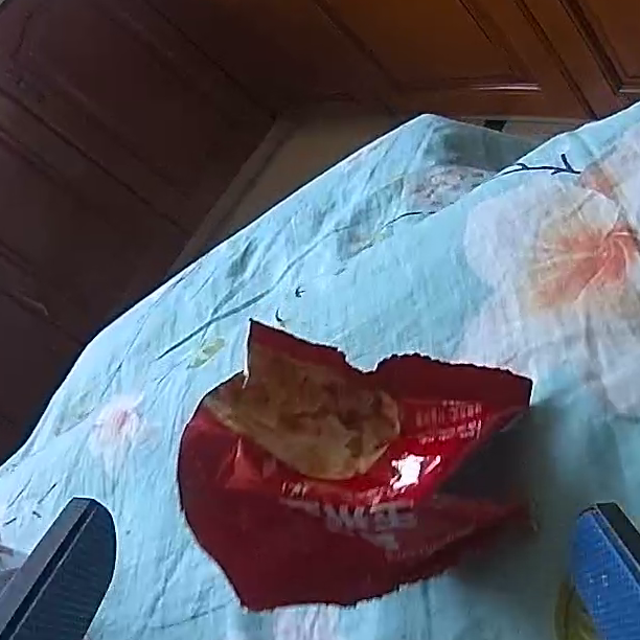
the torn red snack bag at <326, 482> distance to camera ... 12 centimeters
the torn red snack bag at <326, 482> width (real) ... 5 centimeters
